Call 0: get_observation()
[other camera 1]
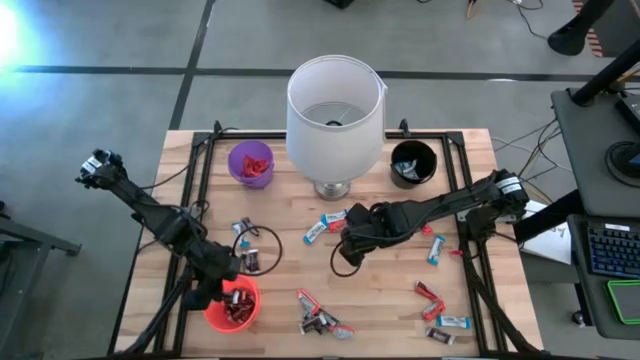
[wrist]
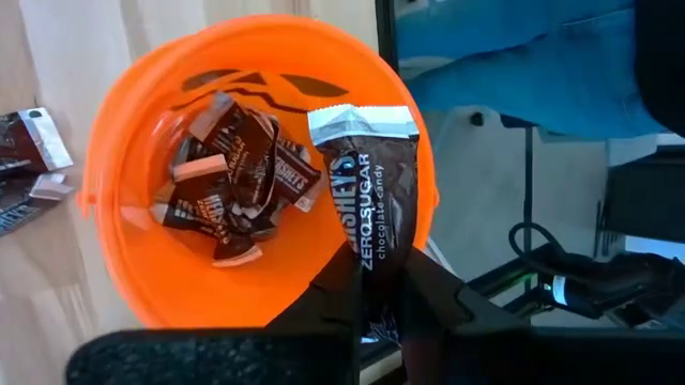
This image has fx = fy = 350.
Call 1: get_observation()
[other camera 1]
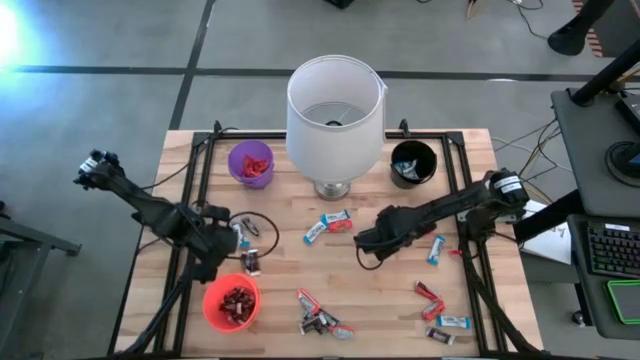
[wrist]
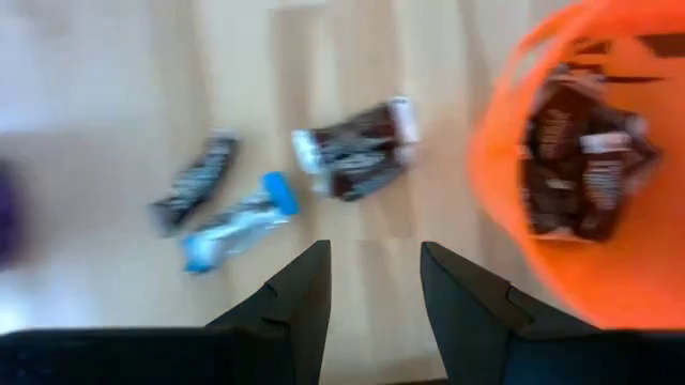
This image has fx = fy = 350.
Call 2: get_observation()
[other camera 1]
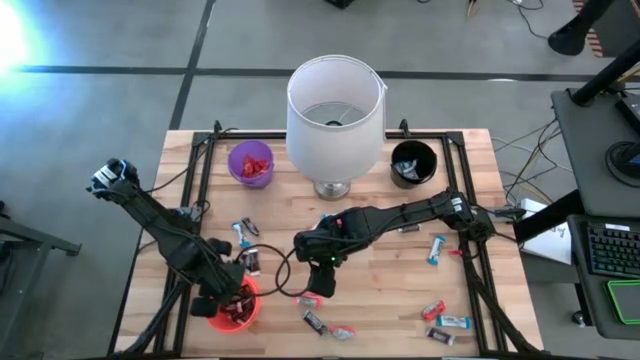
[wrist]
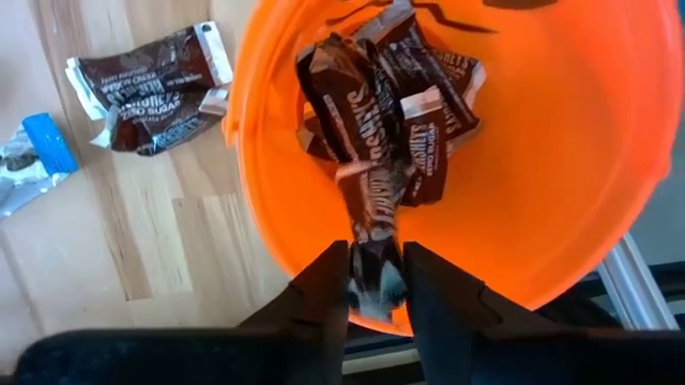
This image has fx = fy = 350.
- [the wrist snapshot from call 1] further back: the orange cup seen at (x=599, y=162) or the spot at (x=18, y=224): The spot at (x=18, y=224).
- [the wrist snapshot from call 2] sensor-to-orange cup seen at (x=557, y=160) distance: 16 centimeters.
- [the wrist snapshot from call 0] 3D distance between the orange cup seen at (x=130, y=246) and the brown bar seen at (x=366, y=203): 9 centimeters.
